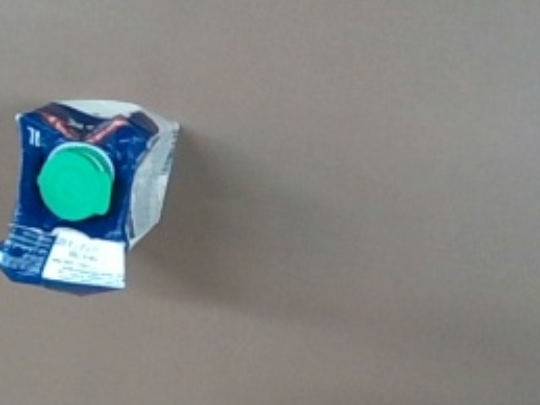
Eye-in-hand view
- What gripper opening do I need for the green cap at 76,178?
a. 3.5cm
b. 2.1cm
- a.
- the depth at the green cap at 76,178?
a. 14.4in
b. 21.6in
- a.
